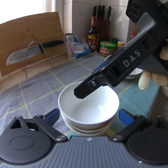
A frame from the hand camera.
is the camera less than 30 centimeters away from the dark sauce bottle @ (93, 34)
no
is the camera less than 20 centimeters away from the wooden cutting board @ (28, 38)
no
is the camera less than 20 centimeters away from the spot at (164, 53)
yes
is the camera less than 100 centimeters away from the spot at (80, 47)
yes
